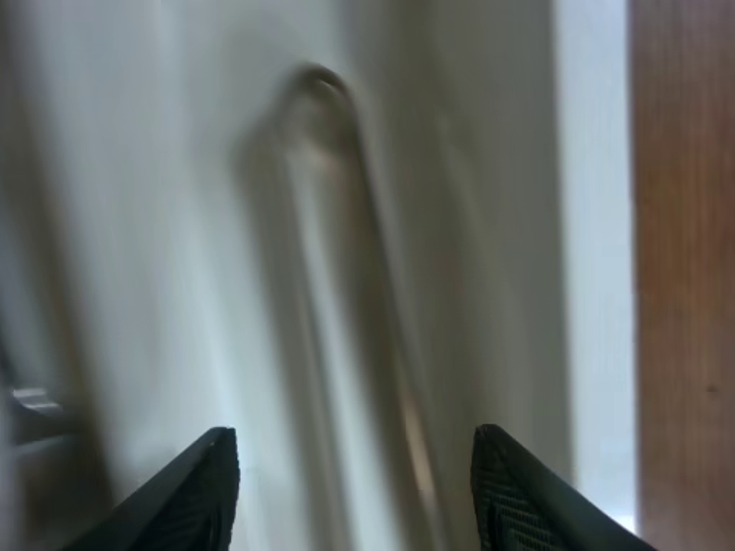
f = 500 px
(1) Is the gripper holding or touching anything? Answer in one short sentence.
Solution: The black fingers are apart and don't appear to be holding or touching anything.
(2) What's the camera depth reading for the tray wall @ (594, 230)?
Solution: 6.3 in.
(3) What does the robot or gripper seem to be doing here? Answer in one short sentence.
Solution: It seems to be reaching to pick up, or having just put down, a slim metal item in a pale container.
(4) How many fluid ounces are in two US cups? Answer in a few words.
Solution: 16 US fluid ounces
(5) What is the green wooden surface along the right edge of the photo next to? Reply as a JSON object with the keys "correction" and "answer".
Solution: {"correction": "The wooden surface on the right is brown, not green.", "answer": "It is next to the pale rim of a tray-like container."}
